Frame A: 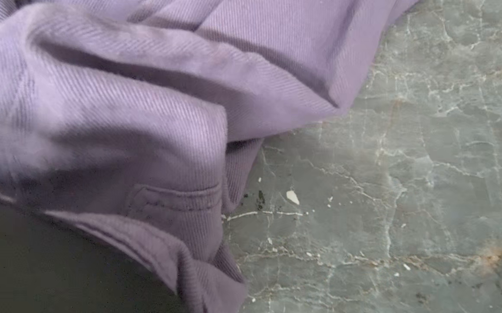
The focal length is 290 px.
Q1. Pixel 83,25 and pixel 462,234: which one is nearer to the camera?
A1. Pixel 83,25

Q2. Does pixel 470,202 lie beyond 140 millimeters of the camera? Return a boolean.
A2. True

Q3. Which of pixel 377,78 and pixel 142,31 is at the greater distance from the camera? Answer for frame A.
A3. Pixel 377,78

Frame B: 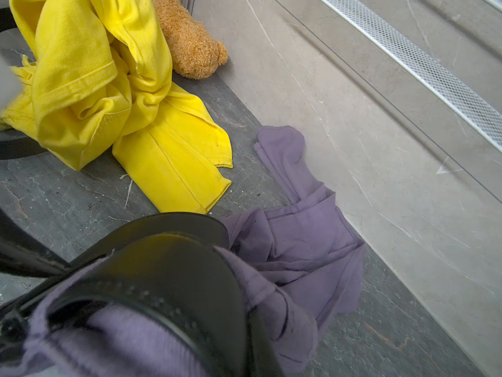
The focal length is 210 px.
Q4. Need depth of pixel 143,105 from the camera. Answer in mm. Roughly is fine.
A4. ~387 millimeters

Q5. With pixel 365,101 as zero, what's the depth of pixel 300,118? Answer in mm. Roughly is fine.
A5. ~100 millimeters

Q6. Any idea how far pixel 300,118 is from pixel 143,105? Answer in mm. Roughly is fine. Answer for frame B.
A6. ~355 millimeters

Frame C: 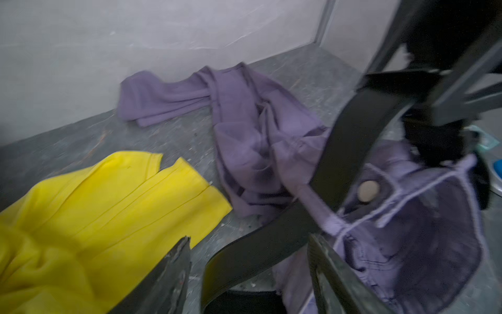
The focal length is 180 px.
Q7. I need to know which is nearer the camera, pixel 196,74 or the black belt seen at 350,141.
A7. The black belt seen at 350,141

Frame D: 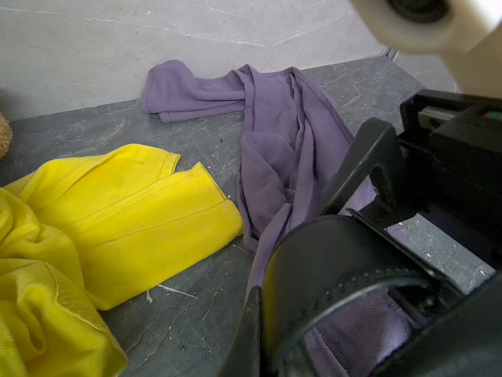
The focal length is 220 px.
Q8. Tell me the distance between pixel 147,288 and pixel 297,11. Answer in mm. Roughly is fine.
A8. ~588 millimeters

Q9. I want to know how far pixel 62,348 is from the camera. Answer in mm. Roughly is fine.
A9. ~191 millimeters

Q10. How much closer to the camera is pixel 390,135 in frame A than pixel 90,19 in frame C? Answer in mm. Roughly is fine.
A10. 149 millimeters

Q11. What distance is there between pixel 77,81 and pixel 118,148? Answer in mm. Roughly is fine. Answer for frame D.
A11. ~178 millimeters

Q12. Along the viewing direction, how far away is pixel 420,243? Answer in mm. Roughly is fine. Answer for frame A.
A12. ~168 millimeters

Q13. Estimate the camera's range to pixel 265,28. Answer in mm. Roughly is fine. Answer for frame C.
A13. ~567 millimeters

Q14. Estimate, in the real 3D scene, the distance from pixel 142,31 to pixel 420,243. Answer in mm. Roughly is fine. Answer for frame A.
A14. ~178 millimeters

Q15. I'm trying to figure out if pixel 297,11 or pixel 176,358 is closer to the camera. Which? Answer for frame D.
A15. Pixel 176,358

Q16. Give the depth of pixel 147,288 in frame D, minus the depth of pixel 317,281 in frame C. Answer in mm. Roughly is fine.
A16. 210 millimeters

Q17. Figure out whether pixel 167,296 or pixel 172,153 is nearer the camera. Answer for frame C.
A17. Pixel 167,296

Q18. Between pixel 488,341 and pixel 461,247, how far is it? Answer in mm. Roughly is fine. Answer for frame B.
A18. ~206 millimeters

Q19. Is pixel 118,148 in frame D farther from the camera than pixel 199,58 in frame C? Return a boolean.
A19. False

